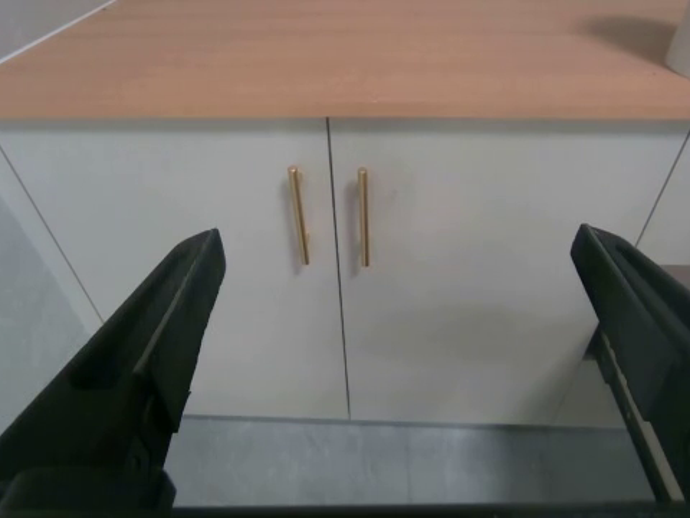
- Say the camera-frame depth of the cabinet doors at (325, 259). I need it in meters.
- Approximately 0.615 m.
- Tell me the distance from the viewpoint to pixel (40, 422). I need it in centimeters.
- Approximately 7.1 cm.
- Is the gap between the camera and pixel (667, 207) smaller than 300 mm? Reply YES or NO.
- NO.
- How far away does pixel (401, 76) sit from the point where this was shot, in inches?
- Approximately 20.2 in.
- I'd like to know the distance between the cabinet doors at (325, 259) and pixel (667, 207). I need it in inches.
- Approximately 16.1 in.
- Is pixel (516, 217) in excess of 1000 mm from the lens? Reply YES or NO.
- NO.
